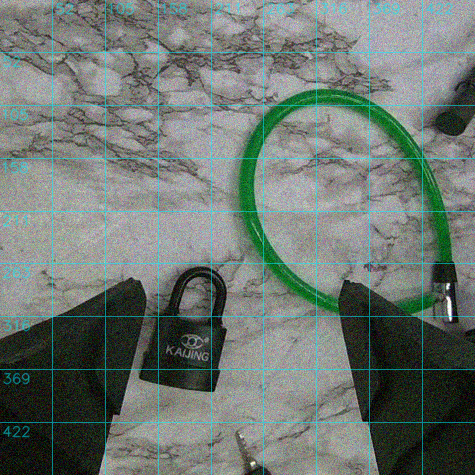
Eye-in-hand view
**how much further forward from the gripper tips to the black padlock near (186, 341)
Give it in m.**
0.04

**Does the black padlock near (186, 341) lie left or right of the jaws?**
left

